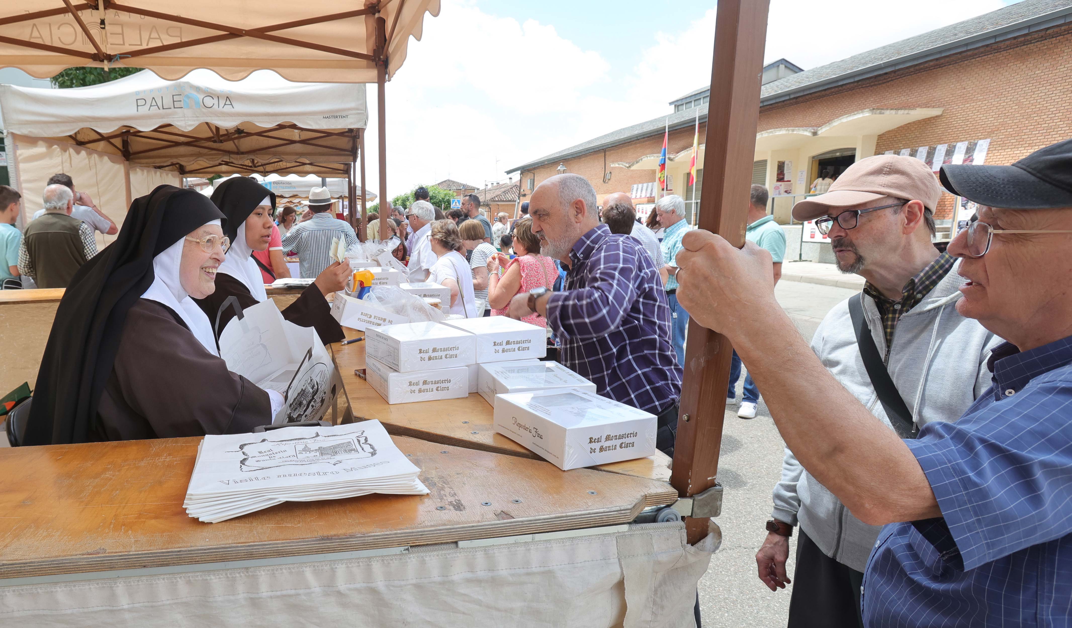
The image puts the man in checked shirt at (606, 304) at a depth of 1.82 m.
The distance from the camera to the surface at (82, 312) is 1.37 m.
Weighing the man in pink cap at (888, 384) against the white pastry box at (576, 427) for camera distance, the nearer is the white pastry box.
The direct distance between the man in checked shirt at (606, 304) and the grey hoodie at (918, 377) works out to 0.75 m.
